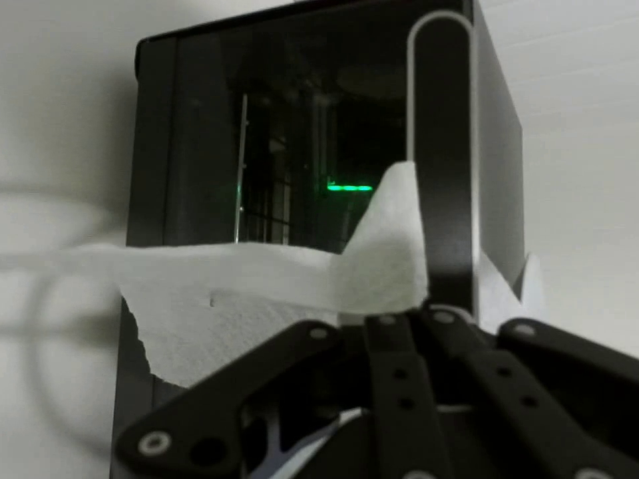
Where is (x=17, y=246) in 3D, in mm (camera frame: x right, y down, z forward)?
(-148, 3, 232)

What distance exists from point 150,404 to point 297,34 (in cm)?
21.3

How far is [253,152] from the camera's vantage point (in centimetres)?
27.0

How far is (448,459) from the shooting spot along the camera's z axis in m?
0.074

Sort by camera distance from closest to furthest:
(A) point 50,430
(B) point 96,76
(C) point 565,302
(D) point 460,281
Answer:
(D) point 460,281
(A) point 50,430
(B) point 96,76
(C) point 565,302

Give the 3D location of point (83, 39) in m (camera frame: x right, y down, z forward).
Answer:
(-0.133, -0.113, 0.271)

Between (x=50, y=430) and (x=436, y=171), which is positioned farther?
(x=50, y=430)

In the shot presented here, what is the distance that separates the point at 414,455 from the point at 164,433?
44 millimetres

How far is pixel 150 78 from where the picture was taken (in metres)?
0.293

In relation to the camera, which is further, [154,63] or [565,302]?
[565,302]

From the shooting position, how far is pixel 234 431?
0.089m

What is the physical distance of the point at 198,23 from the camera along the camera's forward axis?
358mm

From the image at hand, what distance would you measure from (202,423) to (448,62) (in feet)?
0.524

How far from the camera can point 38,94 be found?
0.245 meters

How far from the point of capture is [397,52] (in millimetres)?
238

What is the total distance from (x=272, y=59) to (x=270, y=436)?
0.212m

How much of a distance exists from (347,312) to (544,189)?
0.960m

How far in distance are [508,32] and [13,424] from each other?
890mm

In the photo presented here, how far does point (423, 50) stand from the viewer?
0.193m

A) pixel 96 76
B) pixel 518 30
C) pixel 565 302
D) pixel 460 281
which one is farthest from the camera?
pixel 565 302

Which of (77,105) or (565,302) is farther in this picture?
(565,302)

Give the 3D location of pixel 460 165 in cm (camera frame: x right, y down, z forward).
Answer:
(5.2, -2.7, 18.3)

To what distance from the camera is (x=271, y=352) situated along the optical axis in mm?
111
